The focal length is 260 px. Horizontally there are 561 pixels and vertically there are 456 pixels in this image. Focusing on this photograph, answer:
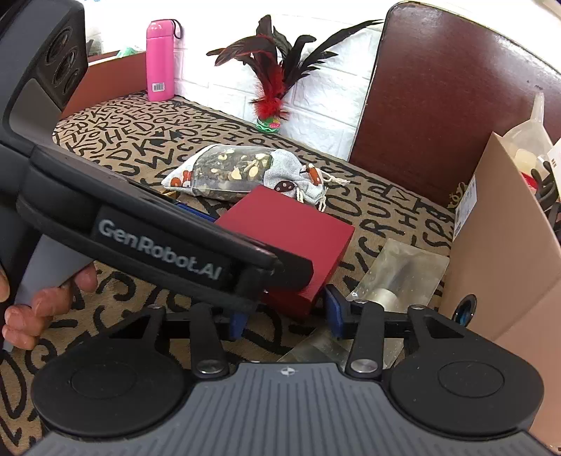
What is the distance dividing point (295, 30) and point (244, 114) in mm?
188

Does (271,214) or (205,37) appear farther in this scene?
(205,37)

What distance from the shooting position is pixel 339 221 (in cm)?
16.8

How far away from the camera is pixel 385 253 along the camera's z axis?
0.204m

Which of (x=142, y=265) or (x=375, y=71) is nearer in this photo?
(x=142, y=265)

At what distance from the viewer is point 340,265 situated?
0.196 m

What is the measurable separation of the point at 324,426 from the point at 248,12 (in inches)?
20.32

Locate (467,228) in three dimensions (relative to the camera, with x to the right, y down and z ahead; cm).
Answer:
(16.7, 0.2, 20.3)

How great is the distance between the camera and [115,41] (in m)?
0.569

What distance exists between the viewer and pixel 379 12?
247 millimetres

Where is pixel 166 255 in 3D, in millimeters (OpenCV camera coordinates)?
(-30, 7, 59)

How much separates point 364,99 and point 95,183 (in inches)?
13.77

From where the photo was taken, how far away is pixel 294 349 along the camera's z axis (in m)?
0.141

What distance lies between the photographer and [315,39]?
271mm

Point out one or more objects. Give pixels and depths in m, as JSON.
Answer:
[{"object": "pink bottle", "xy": [160, 60], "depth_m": 0.436}, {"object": "feather shuttlecock", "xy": [270, 88], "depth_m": 0.362}]

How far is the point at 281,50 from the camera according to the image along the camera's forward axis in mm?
349

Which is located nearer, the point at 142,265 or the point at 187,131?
the point at 142,265

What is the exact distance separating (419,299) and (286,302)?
0.093 m
